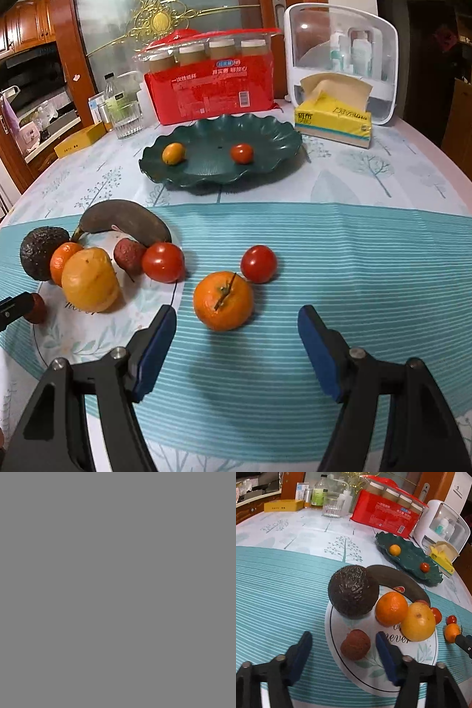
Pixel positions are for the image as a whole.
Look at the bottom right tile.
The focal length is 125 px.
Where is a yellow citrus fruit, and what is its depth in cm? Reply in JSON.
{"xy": [418, 622], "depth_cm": 13.2}
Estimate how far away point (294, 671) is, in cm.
6.8
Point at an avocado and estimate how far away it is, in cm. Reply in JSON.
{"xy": [353, 591], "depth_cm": 12.4}
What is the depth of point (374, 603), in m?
0.141
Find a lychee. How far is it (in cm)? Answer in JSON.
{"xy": [355, 644], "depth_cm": 11.4}
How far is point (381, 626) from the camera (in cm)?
16.5
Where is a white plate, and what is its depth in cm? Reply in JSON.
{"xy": [414, 653], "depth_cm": 14.9}
